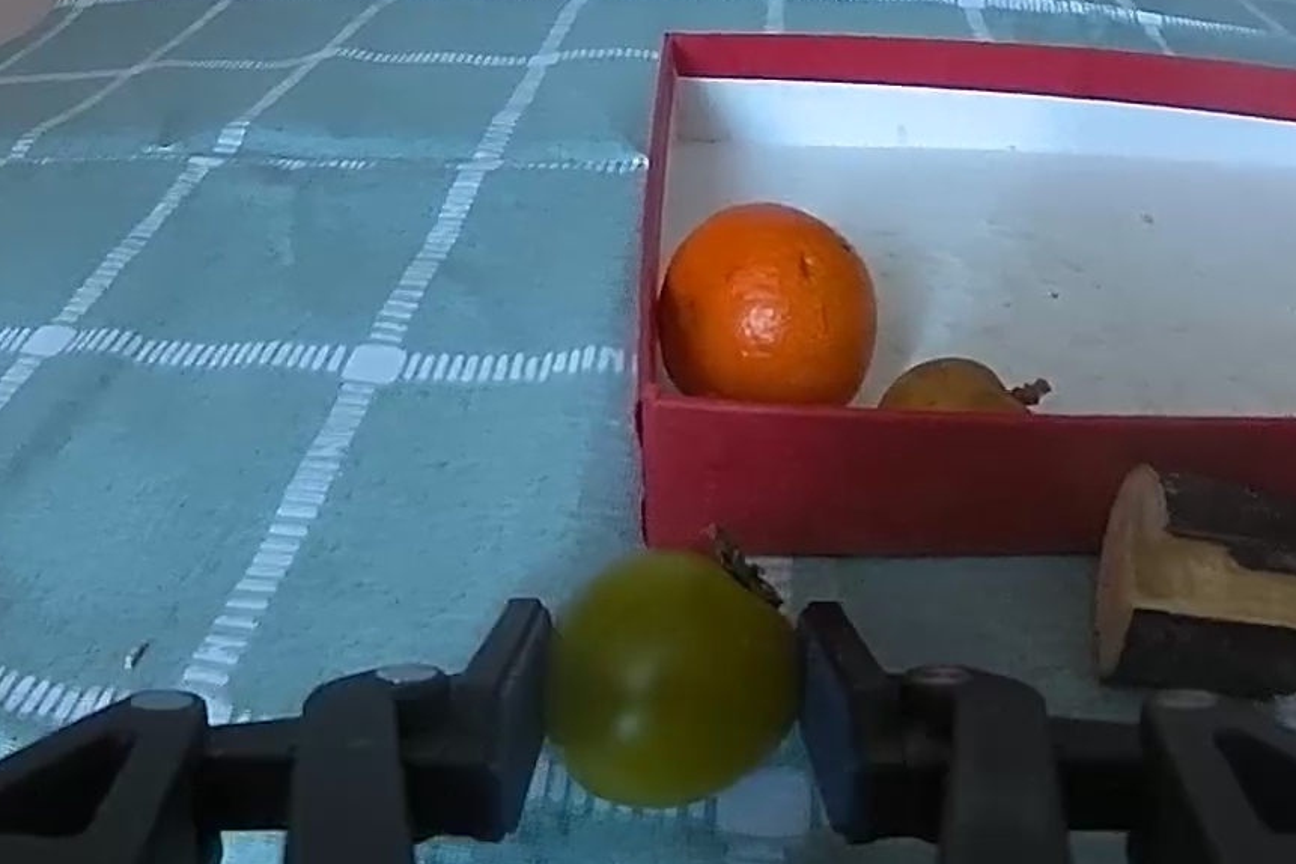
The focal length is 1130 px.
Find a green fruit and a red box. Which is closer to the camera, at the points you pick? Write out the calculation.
Green fruit: pixel (672, 666), depth ≈ 13.0 cm
Red box: pixel (1239, 259), depth ≈ 28.3 cm
Compare the depths: 13.0 < 28.3
Closer: green fruit
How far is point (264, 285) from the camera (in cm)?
27.1
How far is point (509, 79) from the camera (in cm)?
39.3
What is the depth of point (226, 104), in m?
0.371
